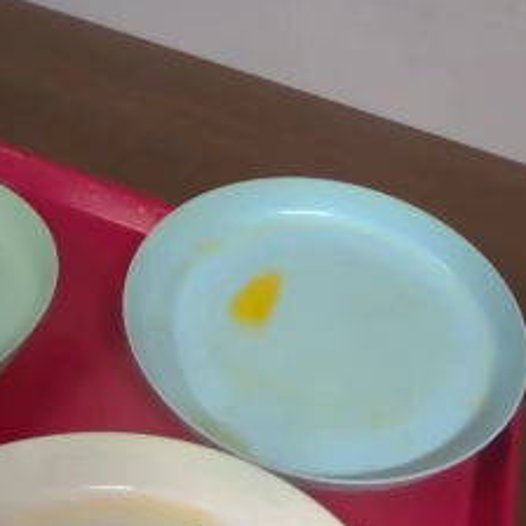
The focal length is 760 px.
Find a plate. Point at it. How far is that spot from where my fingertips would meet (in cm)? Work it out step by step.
Where the fingertips would meet: pixel (325, 448), depth ≈ 9.5 cm
Plate: pixel (325, 327), depth ≈ 36.9 cm
Ahead = object depth − fingertip depth = 36.9 − 9.5 = 27.4 cm
Right of the fingertips ≈ 0.0 cm
Down from the fingertips ≈ 4.2 cm
Total distance = √(ahead² + right² + down²) = √(27.4² + 0.0² + 4.2²) = 27.7 cm
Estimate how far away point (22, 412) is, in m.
0.295
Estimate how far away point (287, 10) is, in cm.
62.9
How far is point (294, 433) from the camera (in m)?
0.313
